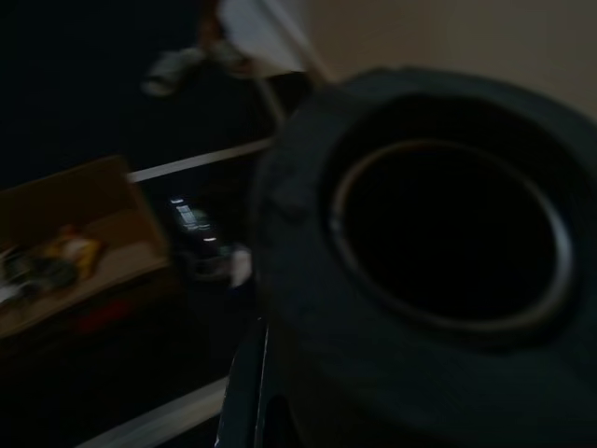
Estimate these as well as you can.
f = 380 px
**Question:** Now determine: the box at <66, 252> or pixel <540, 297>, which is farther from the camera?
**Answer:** The box at <66, 252> is farther.

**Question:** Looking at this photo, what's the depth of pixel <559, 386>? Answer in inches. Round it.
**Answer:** That's 2 in.

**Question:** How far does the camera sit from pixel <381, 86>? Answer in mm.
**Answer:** 72 mm.

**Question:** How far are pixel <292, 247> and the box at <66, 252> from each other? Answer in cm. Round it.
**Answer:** Approximately 91 cm.

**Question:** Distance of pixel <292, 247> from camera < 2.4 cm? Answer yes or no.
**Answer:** No

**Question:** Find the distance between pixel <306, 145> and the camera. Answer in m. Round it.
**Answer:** The depth is 0.07 m.

